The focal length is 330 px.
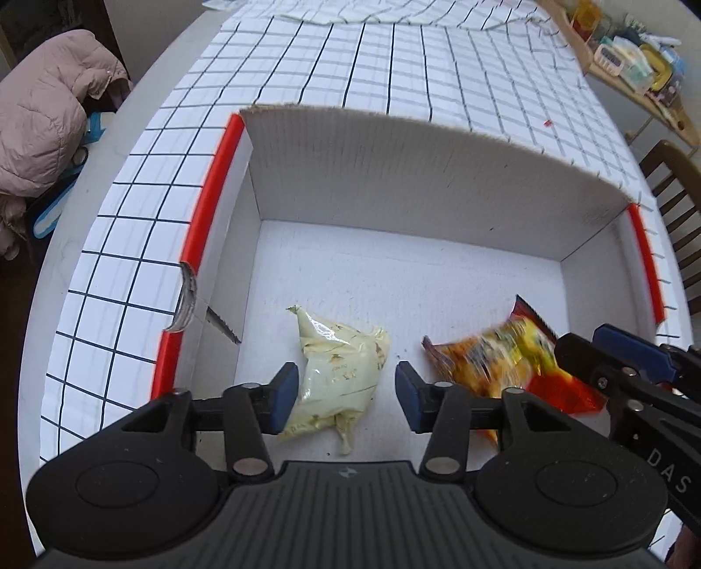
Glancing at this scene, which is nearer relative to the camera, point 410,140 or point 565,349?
point 565,349

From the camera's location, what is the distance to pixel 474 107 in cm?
33.3

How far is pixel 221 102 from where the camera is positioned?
0.973 ft

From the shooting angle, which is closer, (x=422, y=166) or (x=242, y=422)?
(x=242, y=422)

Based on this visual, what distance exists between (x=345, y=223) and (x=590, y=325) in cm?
21.6

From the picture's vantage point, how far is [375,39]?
37.4 cm

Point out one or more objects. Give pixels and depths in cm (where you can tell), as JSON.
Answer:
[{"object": "pale yellow snack bag", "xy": [340, 377], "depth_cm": 16.6}, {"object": "white cardboard box", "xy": [421, 175], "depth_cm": 19.1}, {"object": "wooden chair", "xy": [692, 177]}]

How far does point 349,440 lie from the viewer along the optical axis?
19.2cm

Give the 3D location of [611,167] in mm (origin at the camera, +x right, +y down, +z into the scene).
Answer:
(389, -183, 338)

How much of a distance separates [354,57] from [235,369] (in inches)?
15.54

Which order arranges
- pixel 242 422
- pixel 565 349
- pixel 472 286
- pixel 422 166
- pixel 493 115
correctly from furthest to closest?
pixel 493 115
pixel 472 286
pixel 422 166
pixel 565 349
pixel 242 422

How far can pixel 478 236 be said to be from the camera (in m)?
0.244

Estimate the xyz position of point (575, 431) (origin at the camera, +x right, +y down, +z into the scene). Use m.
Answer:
(0.056, 0.035, 0.061)

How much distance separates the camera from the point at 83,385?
0.186 metres

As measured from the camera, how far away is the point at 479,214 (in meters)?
0.218

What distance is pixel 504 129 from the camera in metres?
0.325

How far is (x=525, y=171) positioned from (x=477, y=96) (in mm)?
253

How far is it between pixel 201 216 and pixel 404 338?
0.156 m
